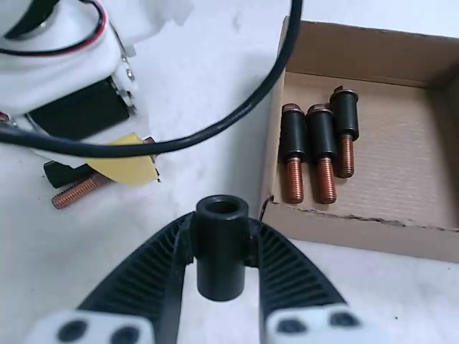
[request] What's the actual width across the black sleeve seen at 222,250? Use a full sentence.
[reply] A grasp on the black sleeve seen at 222,250 requires a jaw opening of about 0.8 inches.
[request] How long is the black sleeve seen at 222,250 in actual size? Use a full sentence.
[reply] The estimate for the length of the black sleeve seen at 222,250 is 1.7 inches.
